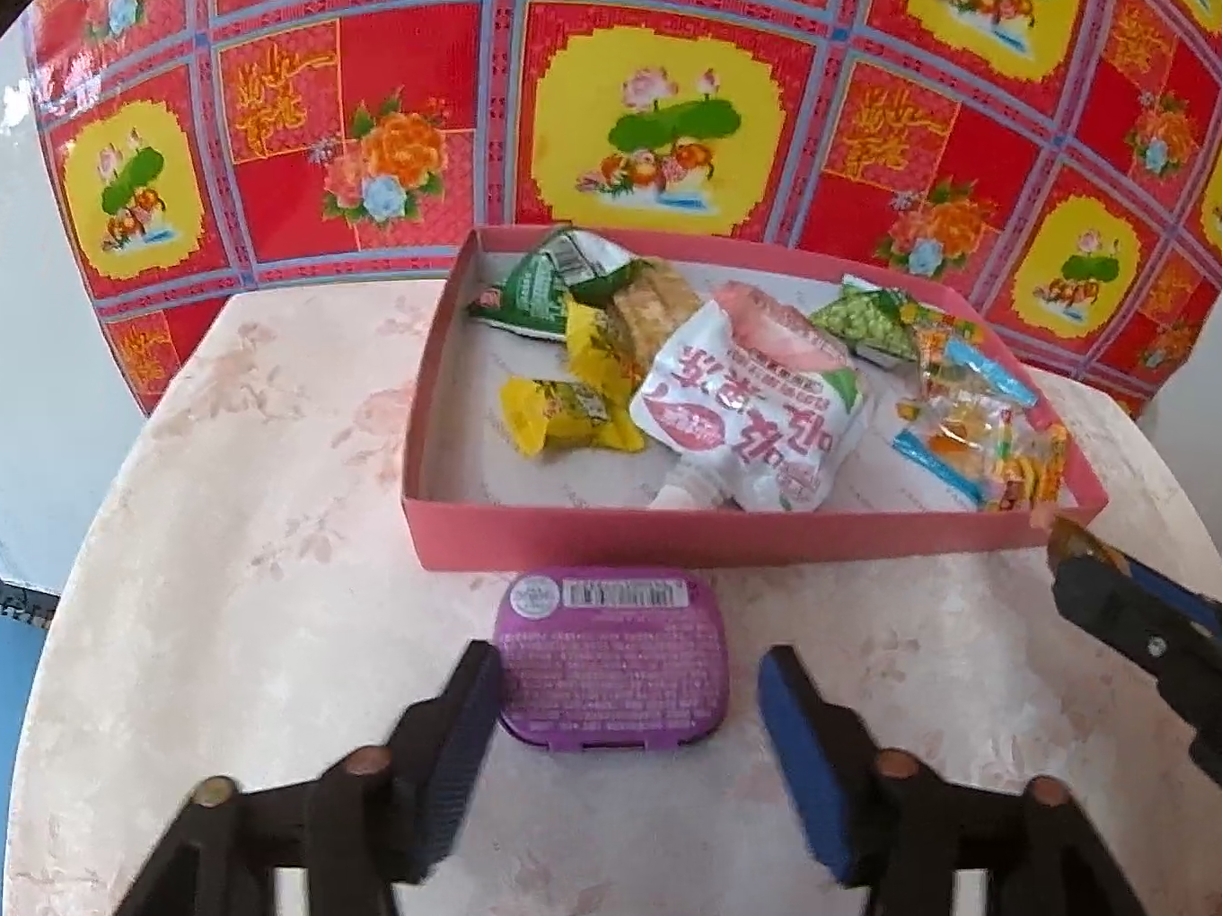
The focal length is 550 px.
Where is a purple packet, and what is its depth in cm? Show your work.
Pixel: (607, 654)
Endpoints: (610, 567), (613, 746)
Apparent size = √((613 − 610)² + (746 − 567)²) = 179 px
True size ≈ 4.3 cm
Depth = focal length × true size / apparent size = 550 × 4.3 / 179 = 13.2 cm
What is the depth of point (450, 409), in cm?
19.3
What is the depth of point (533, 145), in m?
0.213
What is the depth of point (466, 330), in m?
0.224
